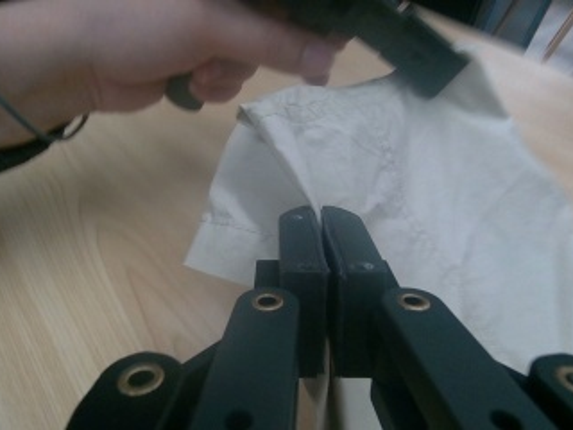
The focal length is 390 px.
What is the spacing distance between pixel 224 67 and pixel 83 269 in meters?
0.13

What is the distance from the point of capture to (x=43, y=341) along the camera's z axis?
0.579 ft

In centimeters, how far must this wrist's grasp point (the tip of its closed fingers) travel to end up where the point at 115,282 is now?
13.4

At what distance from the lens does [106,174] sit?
25.5 centimetres

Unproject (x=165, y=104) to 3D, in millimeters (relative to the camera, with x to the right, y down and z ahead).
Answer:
(-99, -90, 317)

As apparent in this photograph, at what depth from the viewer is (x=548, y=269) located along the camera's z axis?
211mm

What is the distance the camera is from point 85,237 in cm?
21.9

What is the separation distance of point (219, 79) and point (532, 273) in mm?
190

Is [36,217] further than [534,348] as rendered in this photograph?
Yes

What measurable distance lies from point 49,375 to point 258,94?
0.848ft

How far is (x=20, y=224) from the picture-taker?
222mm

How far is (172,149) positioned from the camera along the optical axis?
0.28 m

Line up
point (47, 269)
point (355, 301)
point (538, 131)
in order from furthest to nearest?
point (538, 131), point (47, 269), point (355, 301)

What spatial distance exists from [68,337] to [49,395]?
0.03 m

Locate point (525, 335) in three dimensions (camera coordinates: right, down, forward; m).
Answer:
(0.116, 0.059, 0.188)

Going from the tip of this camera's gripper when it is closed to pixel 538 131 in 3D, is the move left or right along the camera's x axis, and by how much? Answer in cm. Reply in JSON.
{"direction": "right", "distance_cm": 20.3}

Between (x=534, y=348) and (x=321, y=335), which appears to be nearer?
(x=321, y=335)

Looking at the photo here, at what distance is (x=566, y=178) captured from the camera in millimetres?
286

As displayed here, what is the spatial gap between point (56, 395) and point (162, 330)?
0.159 ft

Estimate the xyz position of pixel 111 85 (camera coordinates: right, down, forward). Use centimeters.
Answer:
(-7.9, -5.9, 17.5)

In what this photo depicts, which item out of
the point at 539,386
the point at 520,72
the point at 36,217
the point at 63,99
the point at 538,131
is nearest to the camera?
the point at 539,386

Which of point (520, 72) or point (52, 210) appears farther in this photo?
point (520, 72)

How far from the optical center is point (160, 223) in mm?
229

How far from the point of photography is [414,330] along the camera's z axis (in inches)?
2.45

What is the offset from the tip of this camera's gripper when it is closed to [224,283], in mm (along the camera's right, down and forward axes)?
(-40, 30, 92)

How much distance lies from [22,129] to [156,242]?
3.33 inches

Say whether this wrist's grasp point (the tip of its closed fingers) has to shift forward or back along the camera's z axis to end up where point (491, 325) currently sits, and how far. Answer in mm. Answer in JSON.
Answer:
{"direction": "forward", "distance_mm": 77}
